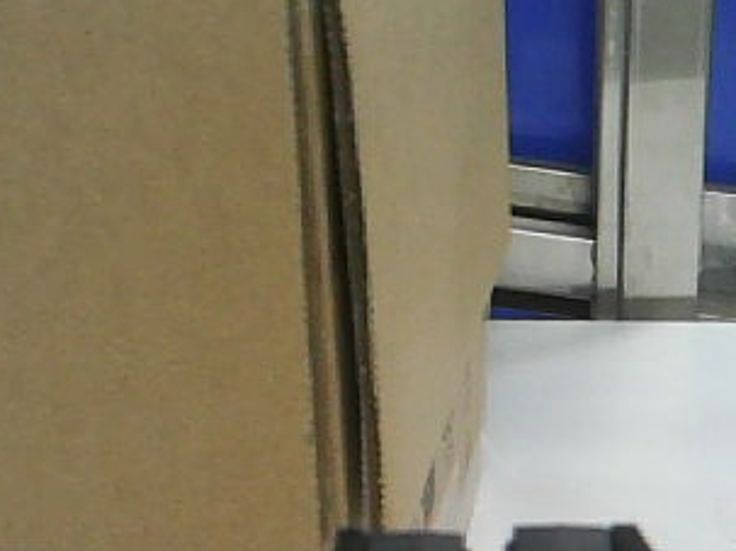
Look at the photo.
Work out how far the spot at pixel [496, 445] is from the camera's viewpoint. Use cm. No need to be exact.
59 centimeters
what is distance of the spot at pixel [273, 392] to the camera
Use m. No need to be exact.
0.26 meters
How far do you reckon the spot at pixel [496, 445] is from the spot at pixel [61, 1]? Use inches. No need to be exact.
15 inches
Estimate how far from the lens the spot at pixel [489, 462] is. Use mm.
571 millimeters
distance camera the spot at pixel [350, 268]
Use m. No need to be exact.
0.26 meters
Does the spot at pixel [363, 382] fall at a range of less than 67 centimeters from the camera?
Yes
